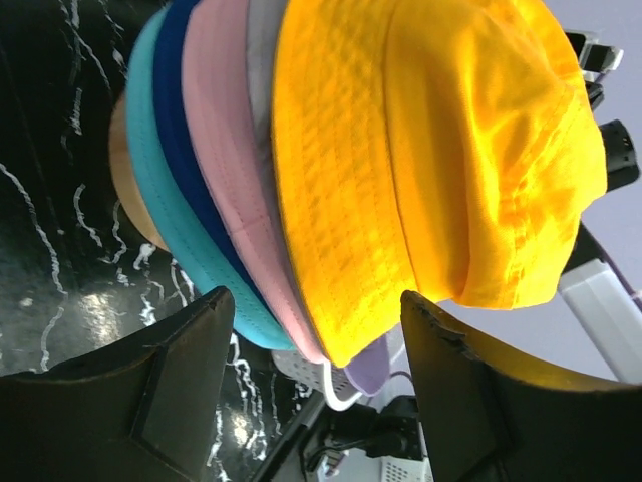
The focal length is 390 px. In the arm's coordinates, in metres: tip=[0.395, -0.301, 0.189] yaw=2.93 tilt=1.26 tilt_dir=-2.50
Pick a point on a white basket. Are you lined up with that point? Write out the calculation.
White basket: pixel (324, 377)
Where the gripper would land, going straight down: (49, 265)
Gap right in the picture ≈ 0.199 m
Gap up in the picture ≈ -0.123 m
Picture right, in the arm's axes = (cos(yaw), sin(yaw)) = (cos(2.93), sin(2.93)) = (-0.978, 0.210)
Picture up, in the arm's axes = (-sin(yaw), cos(yaw)) = (-0.210, -0.978)
Move = gap right · picture right + gap up · picture up = 0.199 · (-0.978, 0.210) + (-0.123) · (-0.210, -0.978) = (-0.169, 0.162) m
New position = tip + move = (0.395, -0.301) + (-0.169, 0.162) = (0.226, -0.139) m
Distance to move = √((-0.169)² + 0.162²) = 0.234 m
Lined up (within 0.02 m)? 0.234 ≥ 0.02, so no
